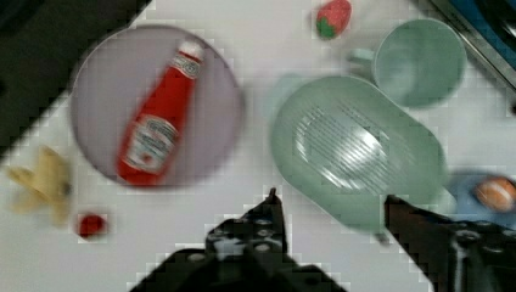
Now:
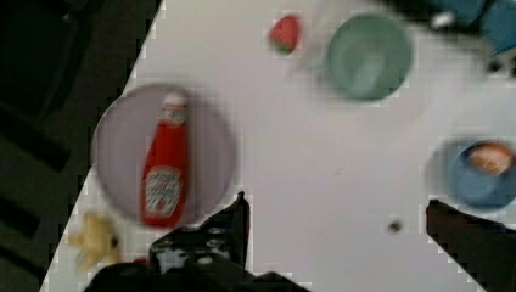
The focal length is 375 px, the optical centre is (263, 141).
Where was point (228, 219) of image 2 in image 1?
on the gripper
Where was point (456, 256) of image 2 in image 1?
on the gripper
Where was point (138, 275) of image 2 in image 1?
on the gripper
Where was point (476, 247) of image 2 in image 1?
on the gripper
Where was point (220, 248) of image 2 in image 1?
on the gripper
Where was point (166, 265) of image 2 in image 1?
on the gripper
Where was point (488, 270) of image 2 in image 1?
on the gripper
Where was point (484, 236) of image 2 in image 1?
on the gripper
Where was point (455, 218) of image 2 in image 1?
on the gripper
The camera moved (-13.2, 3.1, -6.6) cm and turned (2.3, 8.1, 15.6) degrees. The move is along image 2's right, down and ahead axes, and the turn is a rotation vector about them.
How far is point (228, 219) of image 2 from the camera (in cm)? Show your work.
In image 1: it moves with the camera, so can't triangulate
Depth by eye ≈ 13.2 cm
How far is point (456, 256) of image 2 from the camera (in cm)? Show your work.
In image 1: it moves with the camera, so can't triangulate
Depth by eye ≈ 15.0 cm
